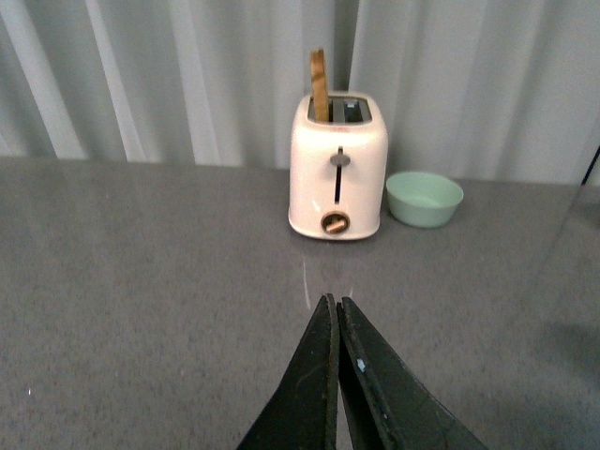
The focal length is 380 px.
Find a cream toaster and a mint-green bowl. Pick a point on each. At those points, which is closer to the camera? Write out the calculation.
Cream toaster: at (338, 158), depth ≈ 44.5 cm
Mint-green bowl: at (441, 194), depth ≈ 63.3 cm
Compare the depths: 44.5 < 63.3
Closer to the camera: cream toaster
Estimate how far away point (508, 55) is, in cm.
62.1
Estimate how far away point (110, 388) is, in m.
0.347
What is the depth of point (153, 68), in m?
0.695
